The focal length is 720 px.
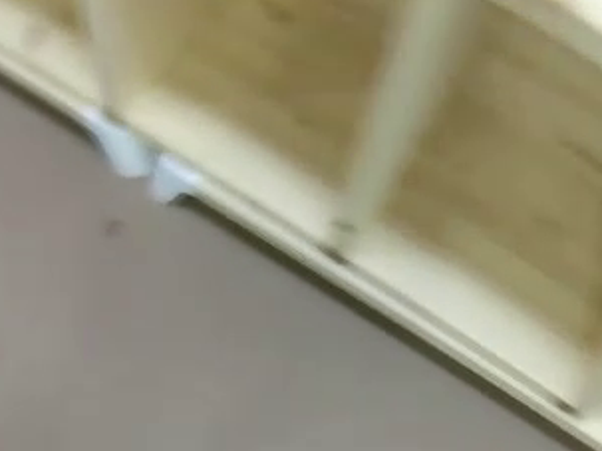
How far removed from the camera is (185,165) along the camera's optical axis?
50.8 centimetres

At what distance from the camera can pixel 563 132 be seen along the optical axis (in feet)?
1.732

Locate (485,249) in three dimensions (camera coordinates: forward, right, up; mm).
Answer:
(496, 129, -16)

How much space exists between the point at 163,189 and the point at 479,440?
0.987 feet

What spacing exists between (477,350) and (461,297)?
1.50 inches

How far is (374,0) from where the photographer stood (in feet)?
1.848

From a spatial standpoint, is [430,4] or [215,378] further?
[215,378]

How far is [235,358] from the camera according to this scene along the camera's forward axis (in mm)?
508

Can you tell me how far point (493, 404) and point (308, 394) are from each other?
0.141m

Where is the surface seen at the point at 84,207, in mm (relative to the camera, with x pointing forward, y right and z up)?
(543, -168, 16)

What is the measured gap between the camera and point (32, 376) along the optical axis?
1.579 ft

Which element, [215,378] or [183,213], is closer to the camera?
[215,378]

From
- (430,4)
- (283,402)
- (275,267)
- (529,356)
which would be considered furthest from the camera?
(275,267)

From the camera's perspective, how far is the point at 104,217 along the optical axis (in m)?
0.542

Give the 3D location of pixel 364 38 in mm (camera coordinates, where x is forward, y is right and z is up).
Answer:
(561, 49, 149)

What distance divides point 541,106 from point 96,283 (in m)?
0.357

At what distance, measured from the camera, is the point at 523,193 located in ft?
1.703

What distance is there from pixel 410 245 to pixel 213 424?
0.603 feet

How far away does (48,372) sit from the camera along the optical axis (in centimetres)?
48.4

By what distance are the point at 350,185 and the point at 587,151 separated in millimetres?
226

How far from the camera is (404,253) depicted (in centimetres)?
48.5

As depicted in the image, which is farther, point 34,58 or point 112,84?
point 34,58

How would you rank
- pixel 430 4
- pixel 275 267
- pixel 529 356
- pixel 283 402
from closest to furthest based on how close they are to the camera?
pixel 430 4
pixel 529 356
pixel 283 402
pixel 275 267
